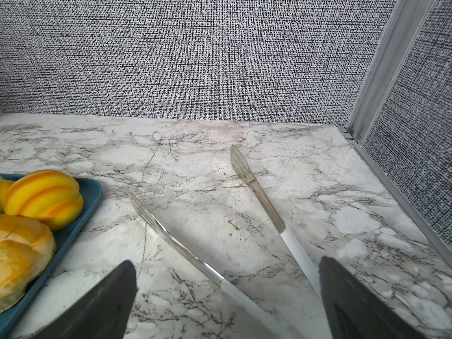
I'm trying to aim at the blue tray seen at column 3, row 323 — tell me the sideways and up/down shift.

left 186 mm and down 92 mm

How far apart are the jaw tips and the bread seen at column 8, row 246?

about 197 mm

Tell me how much farther the gripper must advance to line up with the blue tray.

about 22 mm

